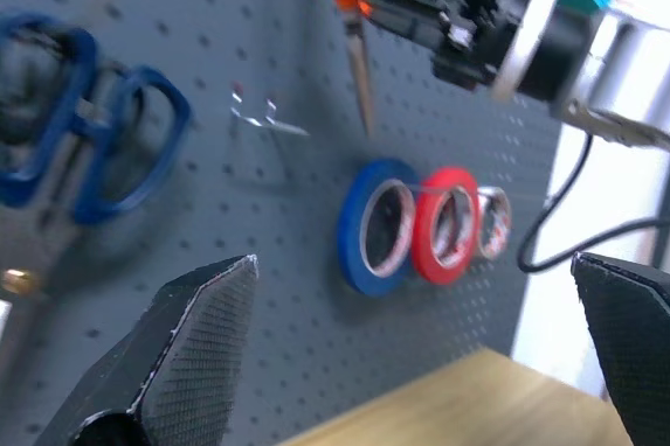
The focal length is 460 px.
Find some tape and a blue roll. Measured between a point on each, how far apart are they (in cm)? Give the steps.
Tape: at (450, 182), depth ≈ 41.5 cm
Blue roll: at (382, 175), depth ≈ 35.8 cm
Difference in the image plane ≈ 6.3 cm
Depth difference = 41.5 − 35.8 = 5.7 cm
Total distance = √(difference in the image plane² + depth difference²) = √(6.3² + 5.7²) = 8.5 cm
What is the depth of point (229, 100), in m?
0.269
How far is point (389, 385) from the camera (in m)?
0.498
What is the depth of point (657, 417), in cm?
7.4
